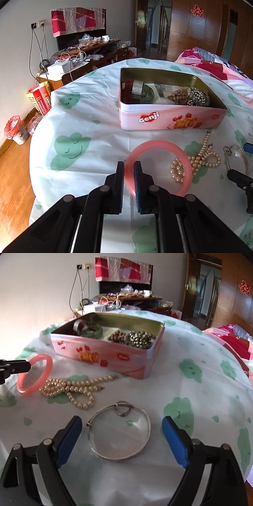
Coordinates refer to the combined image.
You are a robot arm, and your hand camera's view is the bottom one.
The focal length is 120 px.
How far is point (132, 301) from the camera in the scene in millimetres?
1338

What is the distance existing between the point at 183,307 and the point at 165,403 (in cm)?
321.8

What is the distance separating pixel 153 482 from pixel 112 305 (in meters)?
1.40

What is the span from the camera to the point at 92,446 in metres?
0.10

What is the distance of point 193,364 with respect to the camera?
0.20m

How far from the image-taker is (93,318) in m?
0.29

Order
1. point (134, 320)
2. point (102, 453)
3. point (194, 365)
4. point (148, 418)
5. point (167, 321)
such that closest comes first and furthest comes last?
point (102, 453) < point (148, 418) < point (194, 365) < point (134, 320) < point (167, 321)

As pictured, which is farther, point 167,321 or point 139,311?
point 139,311

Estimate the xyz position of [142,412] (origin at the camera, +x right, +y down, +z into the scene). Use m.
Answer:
(0.019, 0.038, 0.132)

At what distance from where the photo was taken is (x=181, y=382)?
0.17 meters

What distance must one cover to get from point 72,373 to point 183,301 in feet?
10.67

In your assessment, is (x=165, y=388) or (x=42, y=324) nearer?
(x=165, y=388)

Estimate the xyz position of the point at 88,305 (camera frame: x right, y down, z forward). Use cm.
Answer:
(-38.0, -77.7, 101.9)

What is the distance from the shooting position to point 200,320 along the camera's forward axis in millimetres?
3136

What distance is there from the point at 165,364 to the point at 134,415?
113 mm

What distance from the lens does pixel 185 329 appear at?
32.2 centimetres

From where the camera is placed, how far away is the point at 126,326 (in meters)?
0.28
